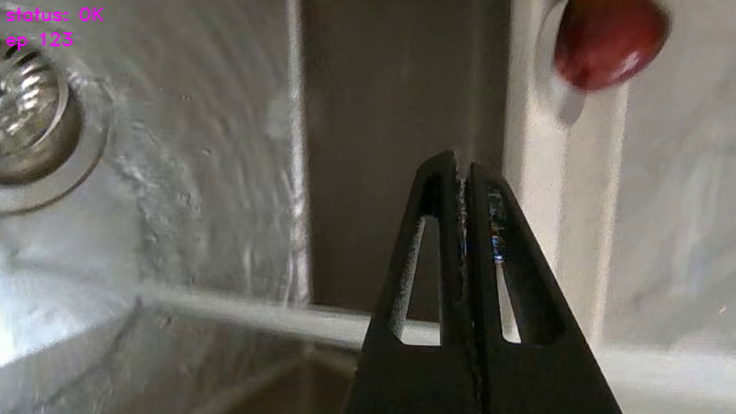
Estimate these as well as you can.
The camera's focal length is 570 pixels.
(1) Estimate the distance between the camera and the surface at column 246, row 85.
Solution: 502 mm
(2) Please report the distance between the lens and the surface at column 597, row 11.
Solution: 422 mm
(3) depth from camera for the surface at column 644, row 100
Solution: 489 mm
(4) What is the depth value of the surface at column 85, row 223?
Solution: 411 mm
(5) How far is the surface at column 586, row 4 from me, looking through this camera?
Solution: 427 mm
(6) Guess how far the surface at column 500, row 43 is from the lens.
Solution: 433 mm
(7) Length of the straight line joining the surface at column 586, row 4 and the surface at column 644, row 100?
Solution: 117 mm
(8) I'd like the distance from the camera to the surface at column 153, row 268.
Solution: 447 mm
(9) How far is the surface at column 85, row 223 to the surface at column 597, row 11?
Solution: 404 mm
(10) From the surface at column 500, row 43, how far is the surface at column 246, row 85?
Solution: 219 mm
